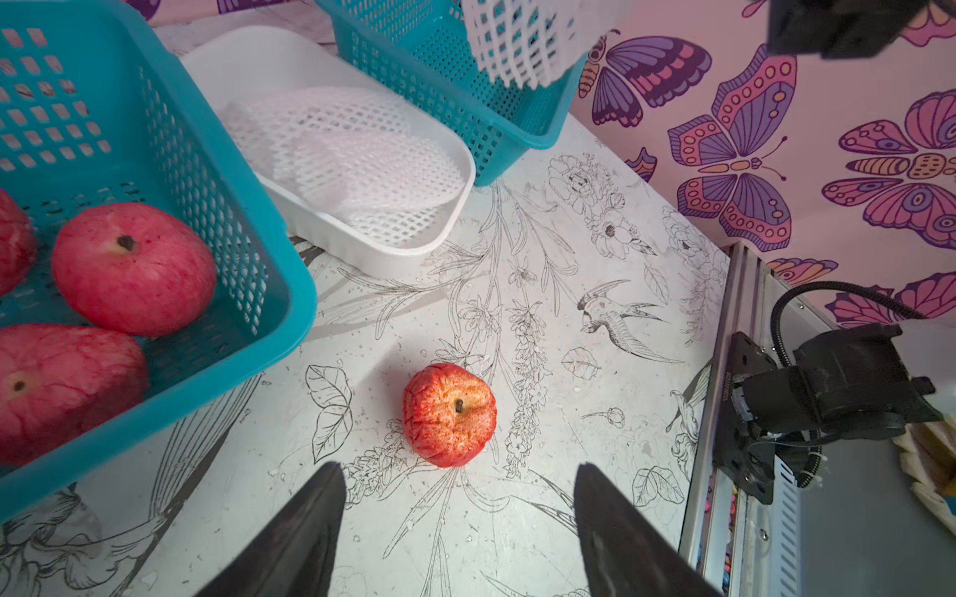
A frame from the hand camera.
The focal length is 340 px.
> How far should the hand move laterally to line up with the white tray @ (373, 248), in mm?
My estimate is 67 mm to the left.
> What's the fingertip-to-target distance if the target is the bare apple @ (449, 413), in mm?
It's 131 mm.
> Forward distance along the gripper's axis, fingertips to the white tray @ (373, 248), in mm?
Roughly 178 mm ahead of the tips.
